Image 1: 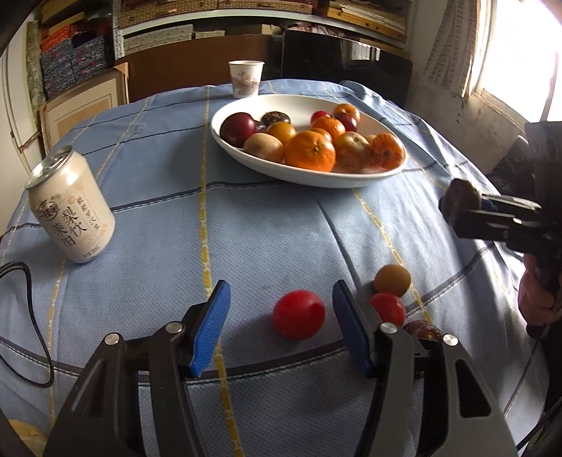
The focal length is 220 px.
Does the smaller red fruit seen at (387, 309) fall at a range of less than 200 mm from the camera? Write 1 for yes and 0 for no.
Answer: 1
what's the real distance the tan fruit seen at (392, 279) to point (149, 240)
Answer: 193 mm
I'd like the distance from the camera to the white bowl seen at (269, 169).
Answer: 188 mm
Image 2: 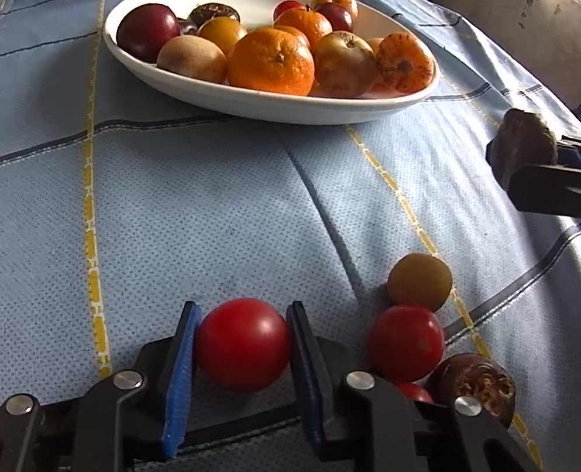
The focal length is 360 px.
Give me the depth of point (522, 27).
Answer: 1081 mm
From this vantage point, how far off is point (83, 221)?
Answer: 145 mm
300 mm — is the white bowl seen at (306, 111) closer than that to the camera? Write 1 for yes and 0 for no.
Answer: 1
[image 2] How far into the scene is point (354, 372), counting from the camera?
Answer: 83 mm
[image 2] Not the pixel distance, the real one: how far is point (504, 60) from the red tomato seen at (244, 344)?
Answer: 483 mm
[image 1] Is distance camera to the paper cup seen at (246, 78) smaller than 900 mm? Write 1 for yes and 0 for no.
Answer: 1
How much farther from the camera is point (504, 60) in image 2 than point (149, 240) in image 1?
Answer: 209 mm
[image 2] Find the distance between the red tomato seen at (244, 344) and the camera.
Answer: 99 mm
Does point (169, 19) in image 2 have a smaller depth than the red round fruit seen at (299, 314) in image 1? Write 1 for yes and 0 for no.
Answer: 0
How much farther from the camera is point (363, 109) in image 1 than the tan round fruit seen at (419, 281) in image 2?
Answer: 299 mm
